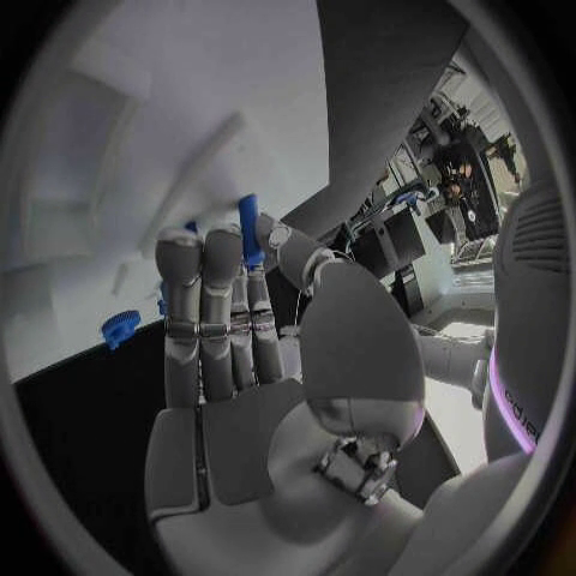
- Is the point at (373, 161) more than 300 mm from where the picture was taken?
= no
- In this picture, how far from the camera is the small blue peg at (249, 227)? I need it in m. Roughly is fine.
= 0.11
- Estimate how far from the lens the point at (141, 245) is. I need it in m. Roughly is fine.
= 0.09
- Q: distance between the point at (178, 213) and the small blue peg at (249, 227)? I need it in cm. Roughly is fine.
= 5
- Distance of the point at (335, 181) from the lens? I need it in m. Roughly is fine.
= 0.21
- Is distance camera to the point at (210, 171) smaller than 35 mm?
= no
